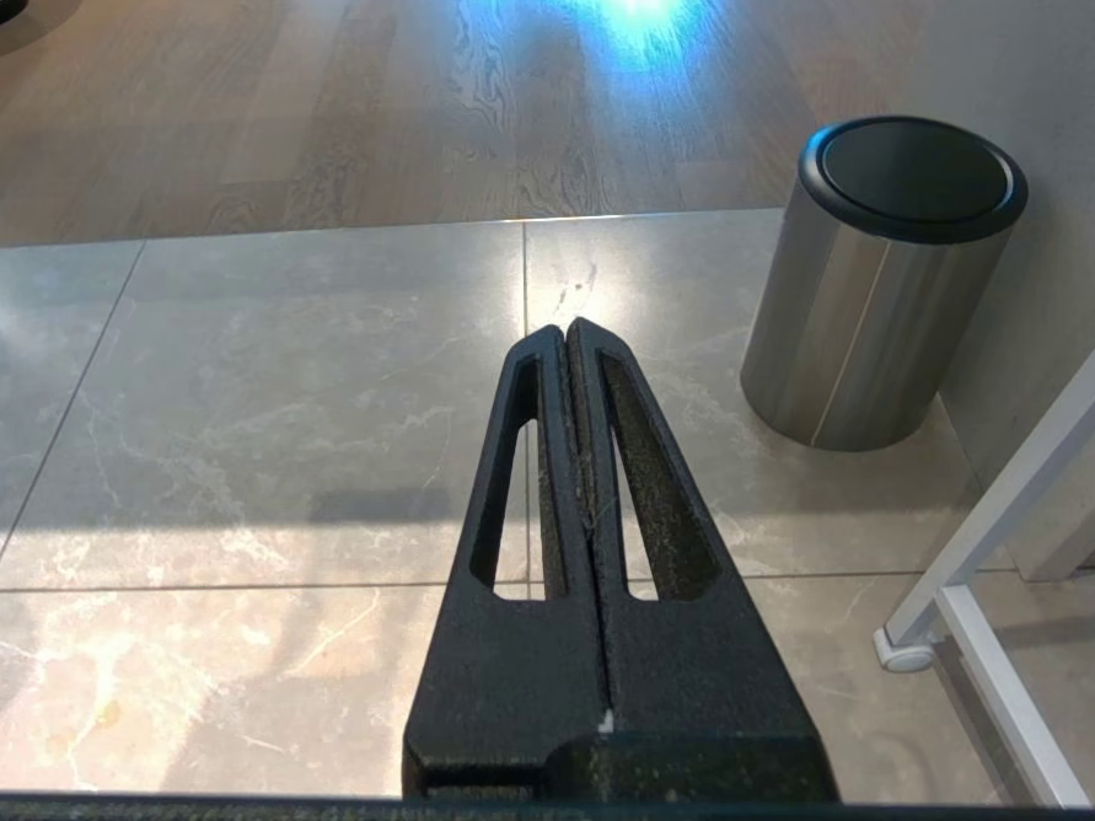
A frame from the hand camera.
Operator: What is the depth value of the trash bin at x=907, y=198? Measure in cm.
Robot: 66.9 cm
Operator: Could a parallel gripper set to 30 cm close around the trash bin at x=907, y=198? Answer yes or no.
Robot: yes
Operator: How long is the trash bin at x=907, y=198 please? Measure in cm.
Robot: 33.6 cm
